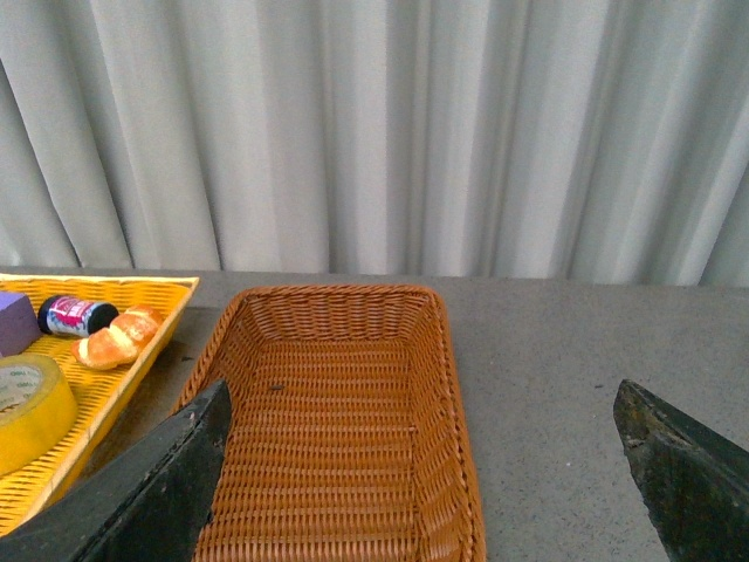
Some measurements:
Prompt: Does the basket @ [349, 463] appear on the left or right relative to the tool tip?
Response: left

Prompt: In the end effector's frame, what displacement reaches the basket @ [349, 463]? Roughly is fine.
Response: left by 3 centimetres, down by 27 centimetres and forward by 20 centimetres

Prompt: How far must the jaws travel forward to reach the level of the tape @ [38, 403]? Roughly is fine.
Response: 23 centimetres

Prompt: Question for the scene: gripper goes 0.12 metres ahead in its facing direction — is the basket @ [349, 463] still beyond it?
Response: yes

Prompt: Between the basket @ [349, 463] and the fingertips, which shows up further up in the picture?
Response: the fingertips

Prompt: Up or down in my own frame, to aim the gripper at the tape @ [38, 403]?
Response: down

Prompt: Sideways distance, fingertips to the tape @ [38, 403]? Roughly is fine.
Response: left by 31 centimetres

